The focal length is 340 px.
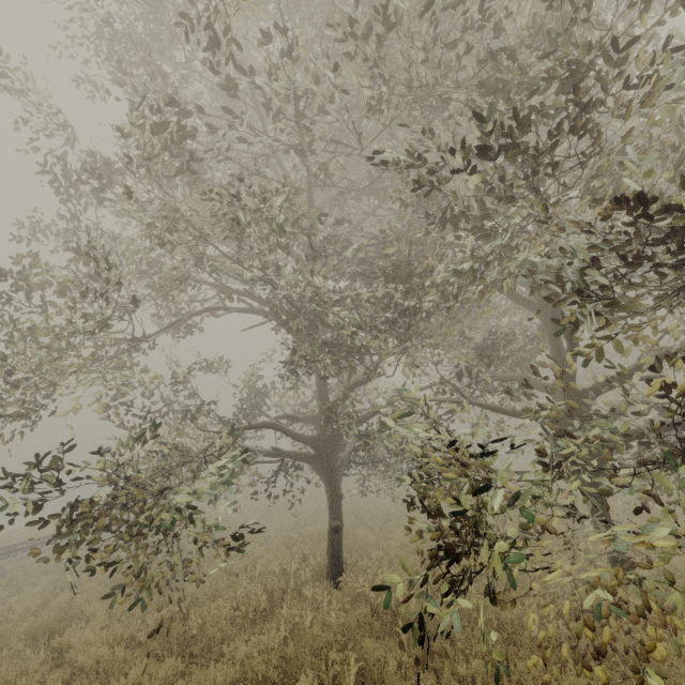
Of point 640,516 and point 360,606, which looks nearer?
point 360,606

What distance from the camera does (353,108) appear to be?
7.83 m

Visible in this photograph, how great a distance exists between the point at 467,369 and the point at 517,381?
140 centimetres

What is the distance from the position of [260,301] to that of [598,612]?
9006 mm

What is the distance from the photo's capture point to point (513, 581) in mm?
2166

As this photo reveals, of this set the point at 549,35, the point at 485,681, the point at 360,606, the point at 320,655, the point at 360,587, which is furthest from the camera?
the point at 360,587

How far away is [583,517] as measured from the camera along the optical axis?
287 cm

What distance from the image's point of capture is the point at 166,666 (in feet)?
16.5

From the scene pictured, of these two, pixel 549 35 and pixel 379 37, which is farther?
pixel 379 37

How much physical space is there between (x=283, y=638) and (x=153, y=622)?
3487mm

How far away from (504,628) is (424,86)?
8.44m

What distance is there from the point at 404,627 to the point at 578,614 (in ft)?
4.77

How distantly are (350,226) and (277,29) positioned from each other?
15.6 feet

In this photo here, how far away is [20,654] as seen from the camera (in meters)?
6.35

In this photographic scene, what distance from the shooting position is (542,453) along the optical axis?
431 cm

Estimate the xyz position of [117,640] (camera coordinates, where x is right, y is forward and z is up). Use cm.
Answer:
(-427, 648, -564)

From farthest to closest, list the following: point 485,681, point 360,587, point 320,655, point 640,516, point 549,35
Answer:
point 640,516
point 360,587
point 320,655
point 485,681
point 549,35

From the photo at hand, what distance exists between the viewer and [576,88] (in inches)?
115

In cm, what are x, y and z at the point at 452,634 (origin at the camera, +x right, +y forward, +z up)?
(156, 487, -414)

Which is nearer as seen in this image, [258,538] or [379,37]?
[379,37]

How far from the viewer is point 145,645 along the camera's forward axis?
6184 mm
